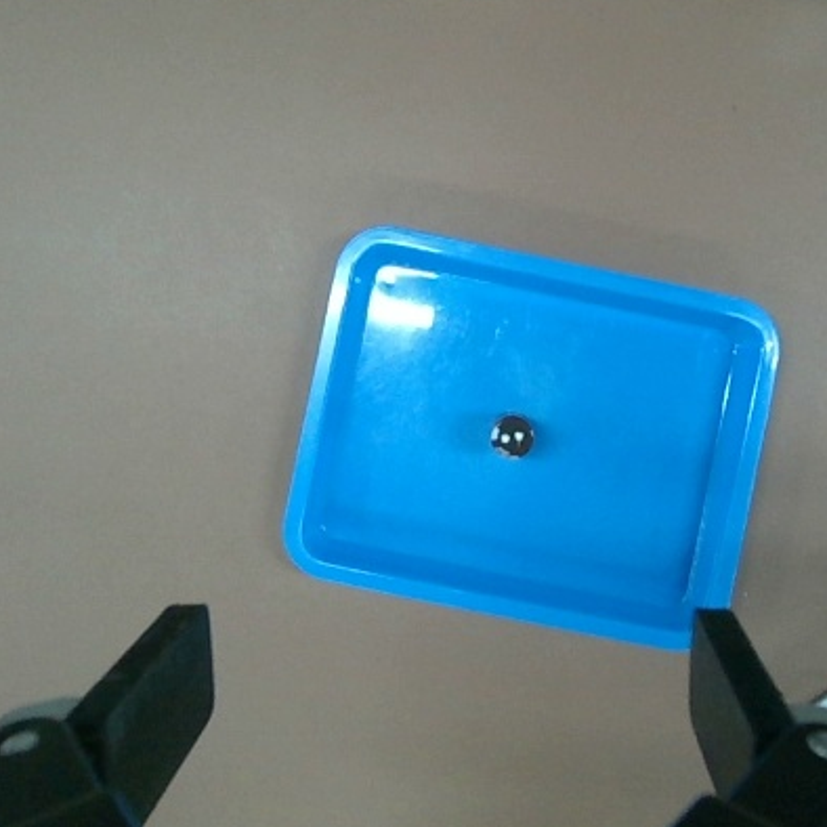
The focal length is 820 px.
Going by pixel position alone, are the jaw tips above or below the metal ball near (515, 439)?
The jaw tips appear below the metal ball near (515, 439) in the image.

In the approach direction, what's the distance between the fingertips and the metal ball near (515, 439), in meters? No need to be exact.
Around 0.42 meters forward.

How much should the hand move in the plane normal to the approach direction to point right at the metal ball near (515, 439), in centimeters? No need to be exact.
Move 2 centimeters right and 4 centimeters down.

